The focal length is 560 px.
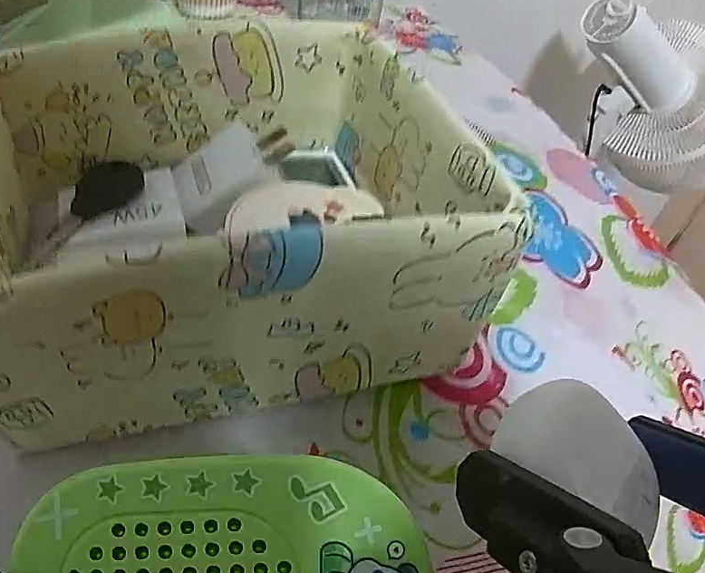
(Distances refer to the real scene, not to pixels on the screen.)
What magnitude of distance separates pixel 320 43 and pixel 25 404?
0.711ft

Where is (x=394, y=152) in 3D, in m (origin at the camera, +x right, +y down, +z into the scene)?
(0.021, -0.062, 0.253)

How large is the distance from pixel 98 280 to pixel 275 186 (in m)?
0.13

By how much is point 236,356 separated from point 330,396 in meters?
0.07

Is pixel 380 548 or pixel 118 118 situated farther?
pixel 118 118

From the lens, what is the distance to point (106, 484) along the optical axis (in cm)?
10.0

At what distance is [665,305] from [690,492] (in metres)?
0.25

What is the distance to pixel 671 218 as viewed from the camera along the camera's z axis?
1239 millimetres

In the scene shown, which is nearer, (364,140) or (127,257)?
(127,257)

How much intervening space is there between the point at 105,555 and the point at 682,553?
0.886ft

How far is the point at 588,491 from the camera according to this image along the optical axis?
0.12m

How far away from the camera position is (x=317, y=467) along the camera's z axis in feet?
0.37

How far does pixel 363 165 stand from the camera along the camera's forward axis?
0.28m

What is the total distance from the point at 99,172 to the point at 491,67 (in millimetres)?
405

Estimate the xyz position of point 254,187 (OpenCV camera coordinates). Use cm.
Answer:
(-4.3, -4.6, 25.2)

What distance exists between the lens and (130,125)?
25.3 centimetres

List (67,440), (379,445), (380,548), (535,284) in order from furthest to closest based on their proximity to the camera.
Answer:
1. (535,284)
2. (379,445)
3. (67,440)
4. (380,548)

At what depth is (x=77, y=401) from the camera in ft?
0.54

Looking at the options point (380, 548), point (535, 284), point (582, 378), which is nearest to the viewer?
point (380, 548)

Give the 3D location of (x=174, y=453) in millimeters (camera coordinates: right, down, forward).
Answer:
(-69, 65, 201)

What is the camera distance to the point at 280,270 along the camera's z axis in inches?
5.94

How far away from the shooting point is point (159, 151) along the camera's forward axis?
27.0 cm

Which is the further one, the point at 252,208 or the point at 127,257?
the point at 252,208
